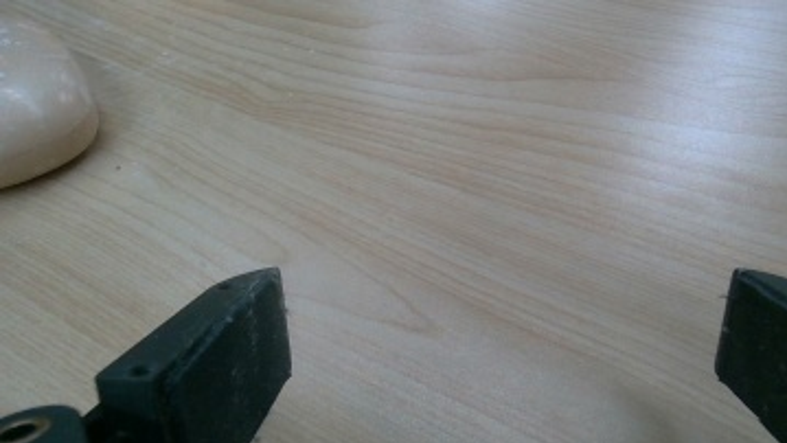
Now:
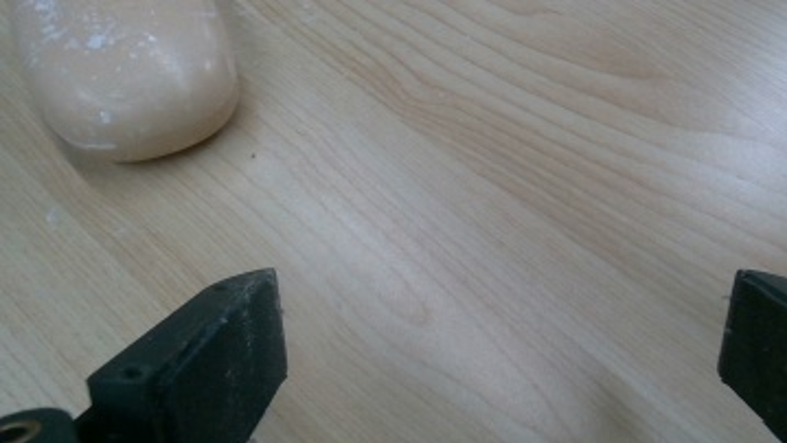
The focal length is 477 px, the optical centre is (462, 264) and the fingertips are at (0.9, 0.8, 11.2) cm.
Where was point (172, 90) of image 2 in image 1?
[22, 112]
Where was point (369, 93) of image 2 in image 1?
[224, 104]
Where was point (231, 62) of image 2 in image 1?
[87, 94]
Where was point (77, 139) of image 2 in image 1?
out of view
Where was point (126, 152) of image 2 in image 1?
out of view
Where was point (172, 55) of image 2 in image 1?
[20, 85]
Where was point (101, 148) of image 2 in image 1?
out of view
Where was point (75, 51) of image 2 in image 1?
out of view
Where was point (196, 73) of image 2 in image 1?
[47, 99]
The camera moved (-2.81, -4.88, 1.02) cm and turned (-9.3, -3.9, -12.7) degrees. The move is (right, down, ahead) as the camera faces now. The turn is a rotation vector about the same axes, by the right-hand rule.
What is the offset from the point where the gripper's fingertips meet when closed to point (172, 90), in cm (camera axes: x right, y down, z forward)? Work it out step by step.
In image 1: (22, 112)
Lens distortion: small
Without the rotation = (22, 112) rotated by (9.3, 3.9, 12.7) degrees = (98, -61)
Shift in y = -61 - 90 = -151 px
Pixels from centre = -61 - 264 = -325 px
Depth = (focal length * move down - pixels from centre * move ahead) / shift = (477 * (-4.88) - (-325) * 1.02) / (-151) = (-2327.76 - (-331.5)) / (-151) = -1996.26 / (-151) = 13.2 cm
Right of the camera = (x - centre x) * depth / focal length = (172 - 462) * 13.2 / 477 = -8.0 cm
Down from the camera = (y - centre y) * depth / focal length = (90 - 264) * 13.2 / 477 = -4.8 cm
From the fingertips = (right, down, depth) - fingertips = (-8.0, -4.8, 13.2) - (0.9, 0.8, 11.2) = (-8.9, -5.6, 2.0) cm
Is that point where the fingertips would close? no
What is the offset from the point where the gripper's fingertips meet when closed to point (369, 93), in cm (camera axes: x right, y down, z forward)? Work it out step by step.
In image 1: (224, 104)
Lens distortion: small
Without the rotation = (224, 104) rotated by (9.3, 3.9, 12.7) degrees = (297, -30)
Shift in y = -30 - 93 = -123 px
Pixels from centre = -30 - 264 = -294 px
Depth = (focal length * move down - pixels from centre * move ahead) / shift = (477 * (-4.88) - (-294) * 1.02) / (-123) = (-2327.76 - (-299.88)) / (-123) = -2027.88 / (-123) = 16.5 cm
Right of the camera = (x - centre x) * depth / focal length = (369 - 462) * 16.5 / 477 = -3.2 cm
Down from the camera = (y - centre y) * depth / focal length = (93 - 264) * 16.5 / 477 = -5.9 cm
From the fingertips = (right, down, depth) - fingertips = (-3.2, -5.9, 16.5) - (0.9, 0.8, 11.2) = (-4.1, -6.7, 5.3) cm
Is that point where the fingertips would close? no
